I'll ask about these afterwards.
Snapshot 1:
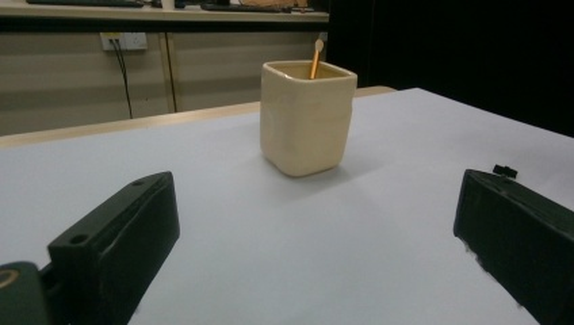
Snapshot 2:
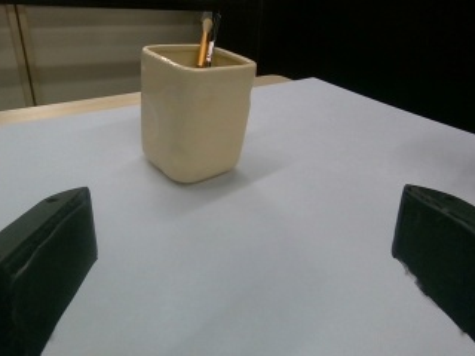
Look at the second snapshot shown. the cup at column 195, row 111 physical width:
9.8 cm
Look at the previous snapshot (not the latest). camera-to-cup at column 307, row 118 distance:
28.2 cm
